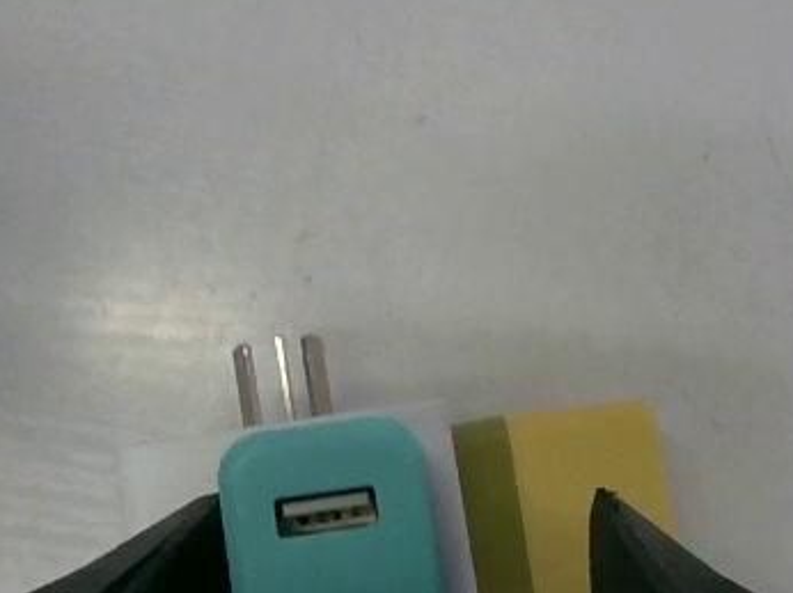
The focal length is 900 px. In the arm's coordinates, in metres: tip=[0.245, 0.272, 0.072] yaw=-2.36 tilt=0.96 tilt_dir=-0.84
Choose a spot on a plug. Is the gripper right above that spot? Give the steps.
Plug: pixel (338, 582)
Spot straight below the gripper: (408, 518)
Offset right in the image ≈ -0.009 m
Offset up in the image ≈ -0.006 m
Image right, in the arm's axes = (cos(yaw), sin(yaw)) = (cos(-2.36), sin(-2.36)) = (-0.710, -0.704)
Image up, in the arm's axes = (-sin(yaw), cos(yaw)) = (0.704, -0.710)
Move = offset right * image right + offset up * image up = -0.009 * (-0.710, -0.704) + (-0.006) * (0.704, -0.710) = (0.002, 0.011) m
Target = tip + move = (0.245, 0.272) + (0.002, 0.011) = (0.247, 0.283) m
Distance to move = sqrt(0.002^2 + 0.011^2) = 0.011 m
Lined up (within 0.02 m)? 0.011 < 0.02, so yes
